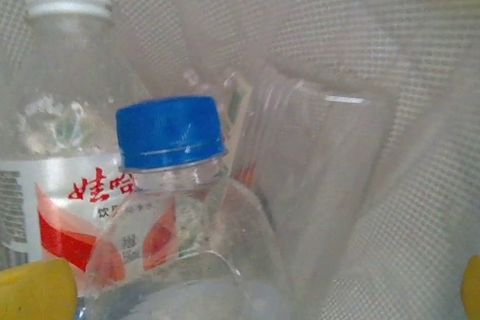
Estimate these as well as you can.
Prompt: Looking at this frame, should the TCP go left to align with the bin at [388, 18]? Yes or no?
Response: no

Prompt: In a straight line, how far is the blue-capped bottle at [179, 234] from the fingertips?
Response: 0.028 metres

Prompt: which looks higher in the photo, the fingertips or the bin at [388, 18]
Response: the bin at [388, 18]

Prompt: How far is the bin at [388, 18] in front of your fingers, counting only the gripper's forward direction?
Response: 0.081 metres

